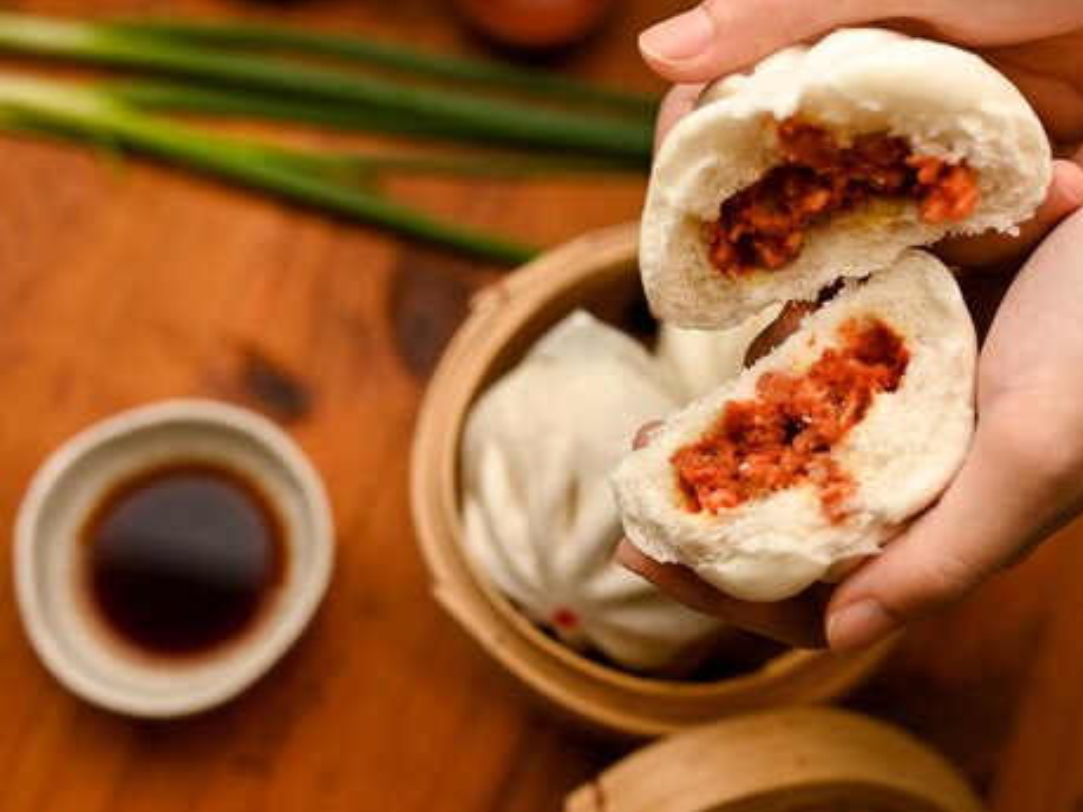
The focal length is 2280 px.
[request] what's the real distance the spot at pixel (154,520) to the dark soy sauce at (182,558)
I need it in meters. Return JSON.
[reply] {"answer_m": 0.015}
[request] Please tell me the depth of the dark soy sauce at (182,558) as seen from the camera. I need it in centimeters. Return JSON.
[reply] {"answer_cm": 72.1}
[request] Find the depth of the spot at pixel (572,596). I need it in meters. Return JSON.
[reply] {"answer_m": 0.660}
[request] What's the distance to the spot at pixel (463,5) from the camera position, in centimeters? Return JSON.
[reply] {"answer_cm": 76.4}
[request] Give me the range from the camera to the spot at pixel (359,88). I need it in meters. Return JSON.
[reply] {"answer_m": 0.748}
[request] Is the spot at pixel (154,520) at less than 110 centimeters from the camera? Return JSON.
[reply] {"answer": true}
